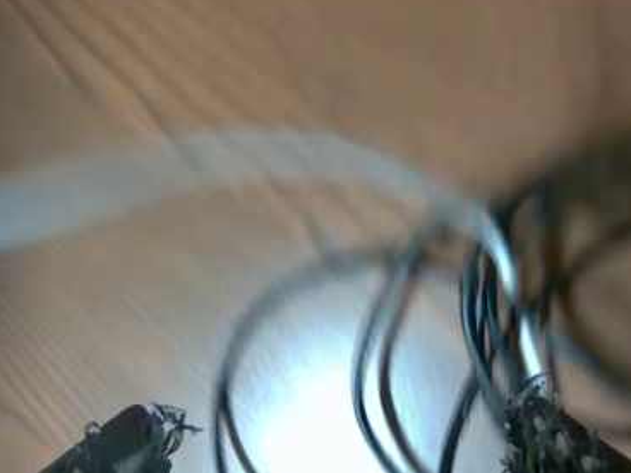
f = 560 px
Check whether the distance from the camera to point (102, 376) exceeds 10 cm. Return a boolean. True
